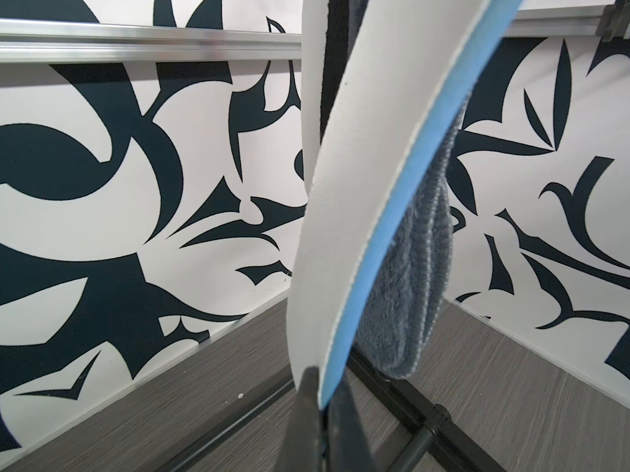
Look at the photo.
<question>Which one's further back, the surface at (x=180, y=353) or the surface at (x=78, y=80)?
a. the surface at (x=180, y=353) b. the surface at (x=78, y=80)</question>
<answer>a. the surface at (x=180, y=353)</answer>
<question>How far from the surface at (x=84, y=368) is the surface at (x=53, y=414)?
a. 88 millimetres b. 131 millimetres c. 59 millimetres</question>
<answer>c. 59 millimetres</answer>
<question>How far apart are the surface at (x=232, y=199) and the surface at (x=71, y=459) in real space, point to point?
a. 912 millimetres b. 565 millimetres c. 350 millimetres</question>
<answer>c. 350 millimetres</answer>
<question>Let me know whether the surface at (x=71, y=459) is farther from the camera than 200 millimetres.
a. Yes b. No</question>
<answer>a. Yes</answer>
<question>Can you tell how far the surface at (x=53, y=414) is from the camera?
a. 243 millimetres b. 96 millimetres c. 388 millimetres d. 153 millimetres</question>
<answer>c. 388 millimetres</answer>
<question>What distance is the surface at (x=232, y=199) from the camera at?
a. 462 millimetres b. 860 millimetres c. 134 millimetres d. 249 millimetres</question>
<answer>a. 462 millimetres</answer>
